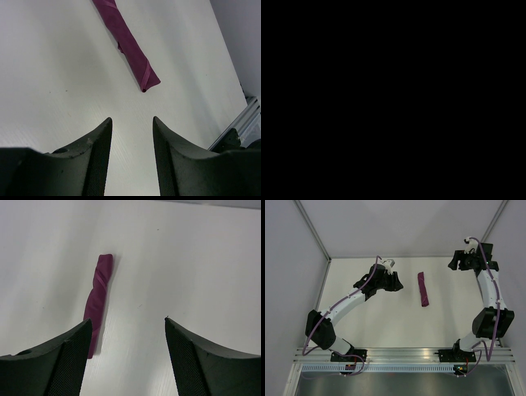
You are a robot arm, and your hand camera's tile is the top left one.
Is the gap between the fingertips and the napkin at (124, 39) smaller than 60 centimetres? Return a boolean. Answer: true
